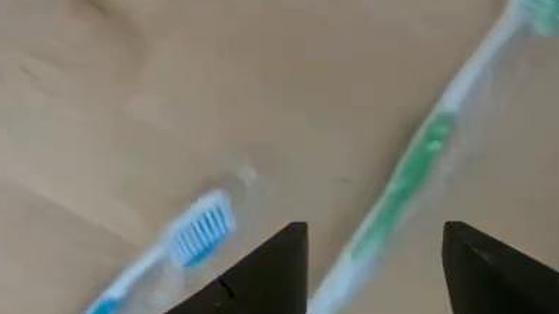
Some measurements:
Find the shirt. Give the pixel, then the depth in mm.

can't see any shirt

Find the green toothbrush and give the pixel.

column 412, row 169

